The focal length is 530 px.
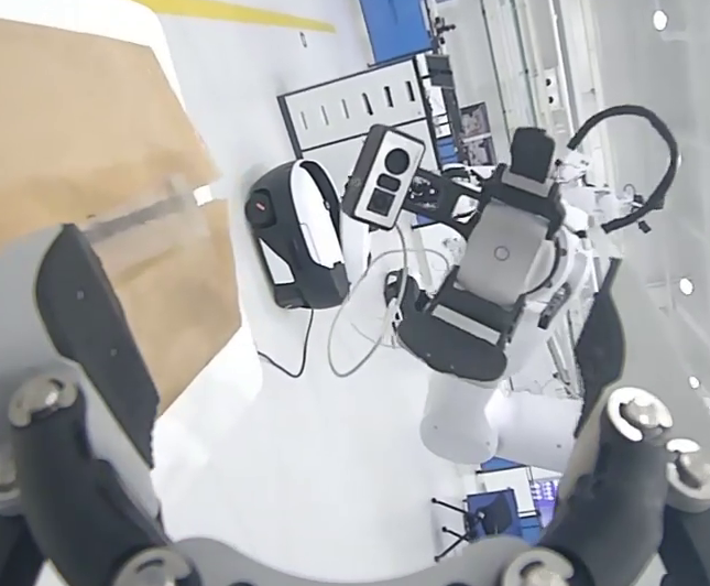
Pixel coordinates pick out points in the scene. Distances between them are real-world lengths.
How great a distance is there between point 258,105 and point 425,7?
426.8 centimetres

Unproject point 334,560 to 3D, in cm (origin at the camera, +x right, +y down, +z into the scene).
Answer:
(-10.6, 134.7, 277.5)

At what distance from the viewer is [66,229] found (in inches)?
4.04

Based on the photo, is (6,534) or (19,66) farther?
(19,66)

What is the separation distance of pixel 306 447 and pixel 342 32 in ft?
14.29

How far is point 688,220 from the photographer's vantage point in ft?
21.63

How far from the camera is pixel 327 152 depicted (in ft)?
10.28

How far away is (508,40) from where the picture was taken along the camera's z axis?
6.58 meters

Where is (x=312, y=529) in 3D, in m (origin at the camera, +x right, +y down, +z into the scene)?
(-0.202, 1.108, 2.574)

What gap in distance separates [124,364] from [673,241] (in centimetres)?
794.2

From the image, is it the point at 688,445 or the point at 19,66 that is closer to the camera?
the point at 688,445

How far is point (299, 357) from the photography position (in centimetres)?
276.8

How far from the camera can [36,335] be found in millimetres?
84

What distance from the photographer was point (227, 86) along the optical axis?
245.0 centimetres

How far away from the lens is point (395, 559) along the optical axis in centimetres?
377.0

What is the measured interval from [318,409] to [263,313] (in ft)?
2.37

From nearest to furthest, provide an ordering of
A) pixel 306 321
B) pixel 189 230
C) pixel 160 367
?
pixel 160 367 < pixel 189 230 < pixel 306 321

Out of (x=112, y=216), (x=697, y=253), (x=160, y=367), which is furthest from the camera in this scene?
(x=697, y=253)

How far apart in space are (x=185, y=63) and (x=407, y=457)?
3.57 metres

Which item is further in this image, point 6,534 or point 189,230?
point 189,230

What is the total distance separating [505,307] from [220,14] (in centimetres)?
272.8

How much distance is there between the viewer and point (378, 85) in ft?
9.78

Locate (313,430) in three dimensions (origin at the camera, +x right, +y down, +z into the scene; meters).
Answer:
(-0.212, 0.701, 2.783)
